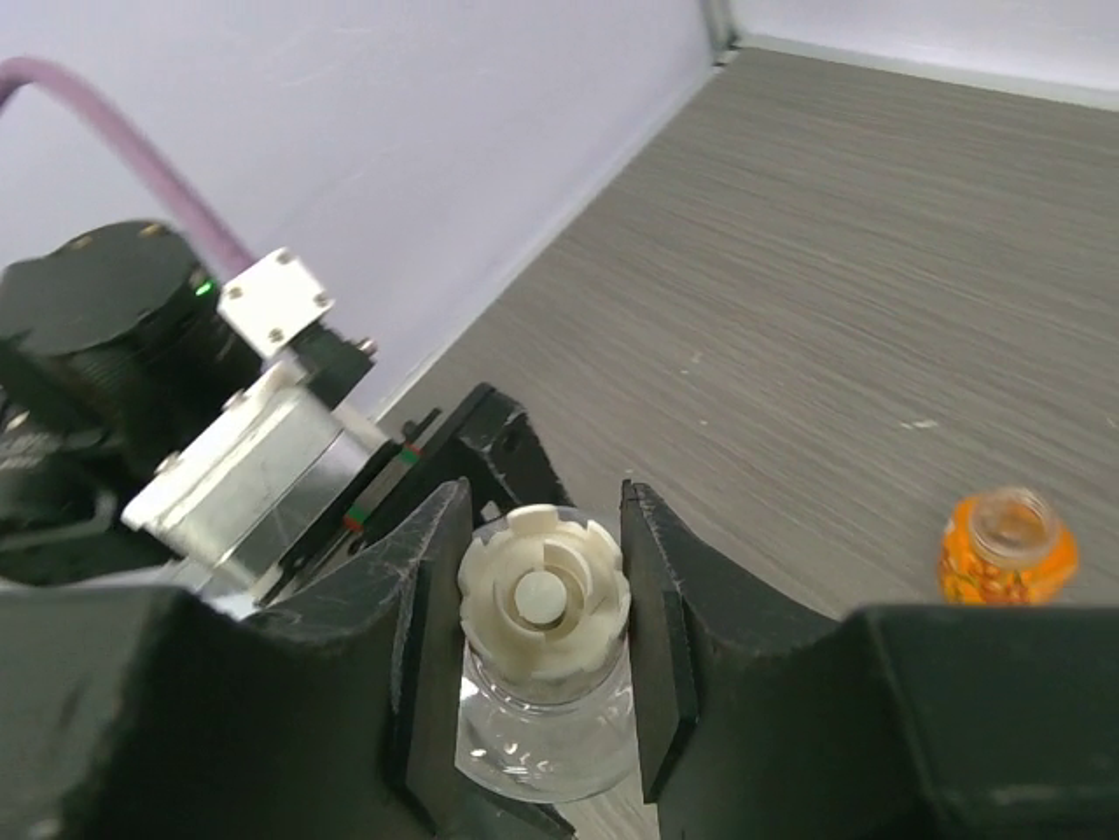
Depth estimate for the orange bottle, please.
~34.1 centimeters
Width of the cream-white cap please.
~2.8 centimeters
